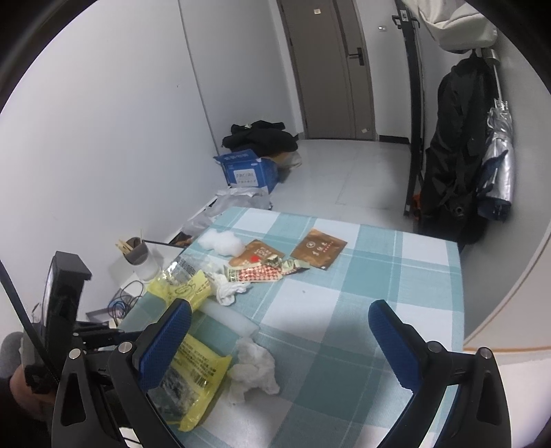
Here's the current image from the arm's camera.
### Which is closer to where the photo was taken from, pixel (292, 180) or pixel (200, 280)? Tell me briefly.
Should be pixel (200, 280).

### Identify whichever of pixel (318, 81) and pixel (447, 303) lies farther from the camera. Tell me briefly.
Pixel (318, 81), by depth.

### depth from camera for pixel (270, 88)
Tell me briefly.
It's 5.5 feet away.

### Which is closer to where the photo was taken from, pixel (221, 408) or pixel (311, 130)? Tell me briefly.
Pixel (221, 408), I think.

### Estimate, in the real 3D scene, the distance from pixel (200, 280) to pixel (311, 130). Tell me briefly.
They're about 8.2 feet apart.

